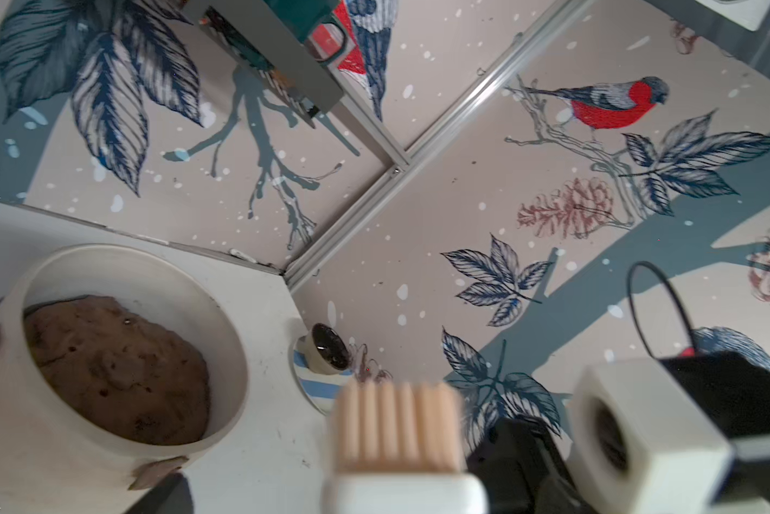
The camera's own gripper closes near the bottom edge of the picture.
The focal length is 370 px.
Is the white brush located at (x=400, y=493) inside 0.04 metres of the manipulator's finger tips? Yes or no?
yes
